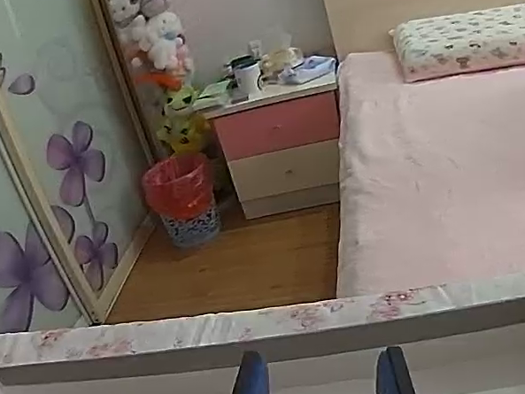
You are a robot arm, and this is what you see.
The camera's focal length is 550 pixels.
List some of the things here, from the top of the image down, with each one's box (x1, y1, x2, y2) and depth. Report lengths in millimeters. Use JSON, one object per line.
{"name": "white plush toy", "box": [146, 11, 194, 79], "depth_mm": 1901}
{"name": "pink white nightstand", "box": [203, 73, 340, 219], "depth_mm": 1913}
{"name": "red trash bin", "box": [143, 153, 220, 248], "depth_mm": 1881}

